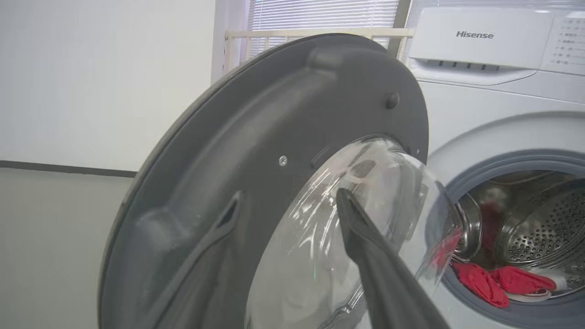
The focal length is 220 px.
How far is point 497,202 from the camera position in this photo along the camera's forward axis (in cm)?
63.6

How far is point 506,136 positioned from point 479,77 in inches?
4.21

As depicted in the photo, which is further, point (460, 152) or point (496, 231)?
point (496, 231)

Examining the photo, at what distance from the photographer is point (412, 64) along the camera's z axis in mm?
408

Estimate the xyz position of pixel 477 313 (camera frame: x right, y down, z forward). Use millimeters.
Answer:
(362, 304, 417)

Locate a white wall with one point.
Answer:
(92, 68)

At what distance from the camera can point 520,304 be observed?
40.6cm

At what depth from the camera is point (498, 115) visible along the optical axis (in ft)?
1.146

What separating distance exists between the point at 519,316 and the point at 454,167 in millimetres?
301

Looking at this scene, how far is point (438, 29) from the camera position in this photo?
381mm

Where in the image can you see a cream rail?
(320, 33)

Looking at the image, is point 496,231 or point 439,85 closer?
point 439,85

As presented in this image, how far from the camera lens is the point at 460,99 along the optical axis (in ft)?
1.235

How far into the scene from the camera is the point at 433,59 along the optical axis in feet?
1.278

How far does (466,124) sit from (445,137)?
0.124 ft

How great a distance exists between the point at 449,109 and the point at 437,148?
2.88 inches

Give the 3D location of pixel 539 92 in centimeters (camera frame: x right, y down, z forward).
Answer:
(37.1, -10.3, 31.5)

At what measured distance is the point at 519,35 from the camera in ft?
1.059
